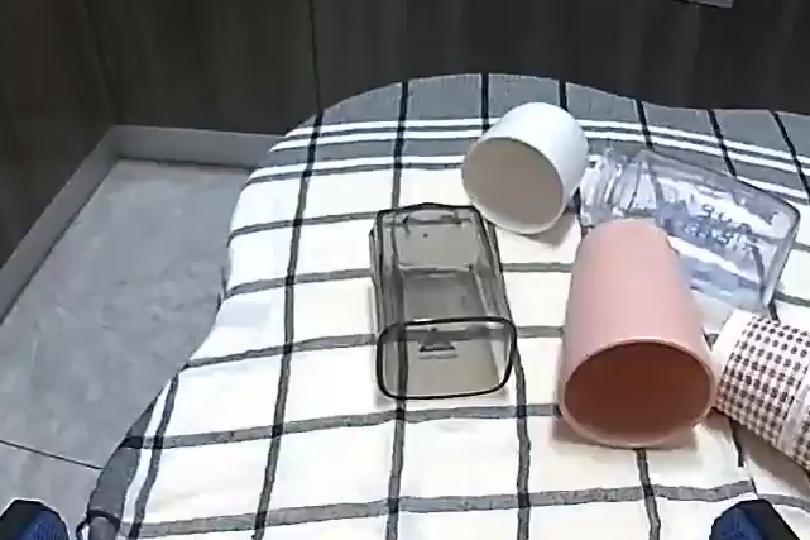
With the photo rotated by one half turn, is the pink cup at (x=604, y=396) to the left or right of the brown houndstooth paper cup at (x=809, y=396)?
right

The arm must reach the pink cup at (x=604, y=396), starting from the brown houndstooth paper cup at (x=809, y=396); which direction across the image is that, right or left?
left

